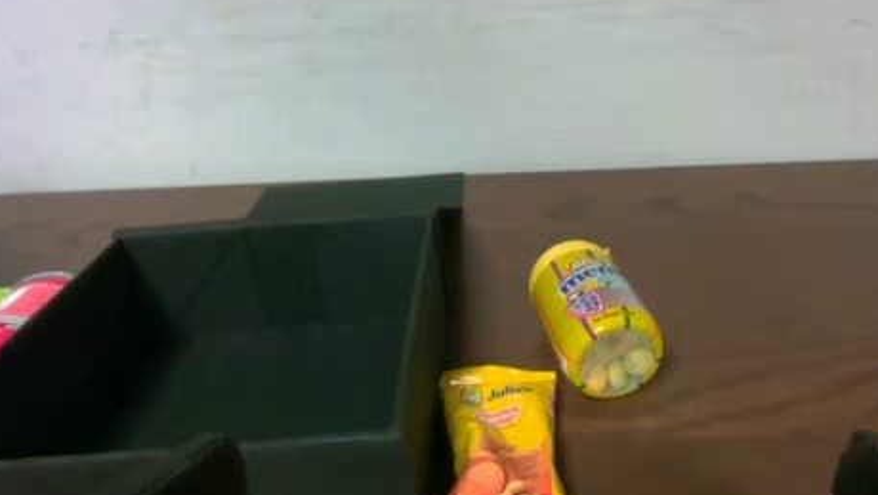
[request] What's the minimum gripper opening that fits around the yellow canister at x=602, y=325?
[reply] I'd put it at 5.2 centimeters.
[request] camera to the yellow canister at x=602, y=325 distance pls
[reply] Approximately 31.2 centimeters.
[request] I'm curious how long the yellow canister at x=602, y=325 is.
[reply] Maybe 9.3 centimeters.
